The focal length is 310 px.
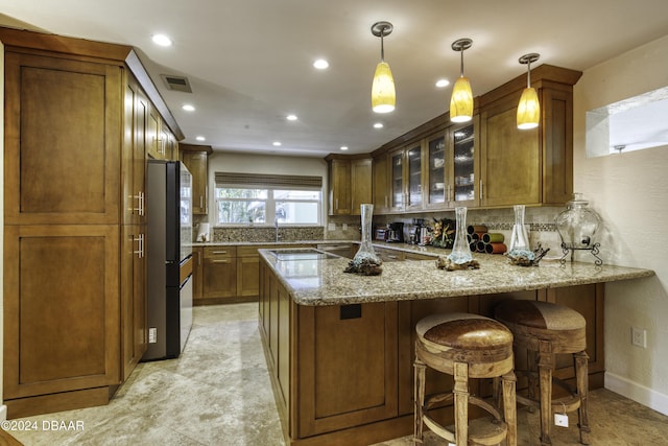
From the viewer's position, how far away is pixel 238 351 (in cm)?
300

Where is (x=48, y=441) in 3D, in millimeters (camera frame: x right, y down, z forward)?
(-1604, 1225, 1758)

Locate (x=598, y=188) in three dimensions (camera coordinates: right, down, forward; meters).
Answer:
(2.00, -0.26, 2.37)

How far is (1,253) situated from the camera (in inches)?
74.9

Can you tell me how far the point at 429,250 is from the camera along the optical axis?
12.0 ft

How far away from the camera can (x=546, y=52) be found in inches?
86.0

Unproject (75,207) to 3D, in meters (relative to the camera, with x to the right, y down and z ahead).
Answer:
(-1.70, -0.10, 2.06)

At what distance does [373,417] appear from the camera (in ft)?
5.58

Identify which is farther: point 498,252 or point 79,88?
point 498,252

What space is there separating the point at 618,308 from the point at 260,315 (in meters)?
3.18

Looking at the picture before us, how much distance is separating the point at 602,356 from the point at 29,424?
3915mm

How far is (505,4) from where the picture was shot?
1688mm

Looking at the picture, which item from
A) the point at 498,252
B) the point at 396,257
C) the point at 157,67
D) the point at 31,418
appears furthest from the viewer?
the point at 396,257

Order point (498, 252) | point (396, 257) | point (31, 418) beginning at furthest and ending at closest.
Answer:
point (396, 257) > point (498, 252) > point (31, 418)

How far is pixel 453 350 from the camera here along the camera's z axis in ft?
4.46

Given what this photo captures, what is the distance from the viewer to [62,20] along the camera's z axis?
1.85 meters

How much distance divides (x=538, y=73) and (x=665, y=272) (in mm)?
1624

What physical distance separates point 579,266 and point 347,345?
180cm

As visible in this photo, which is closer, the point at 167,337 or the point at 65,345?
the point at 65,345

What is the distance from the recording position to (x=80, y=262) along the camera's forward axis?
208cm

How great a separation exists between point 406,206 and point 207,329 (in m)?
2.97

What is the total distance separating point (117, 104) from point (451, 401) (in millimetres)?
2911

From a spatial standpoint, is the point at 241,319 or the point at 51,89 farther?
the point at 241,319
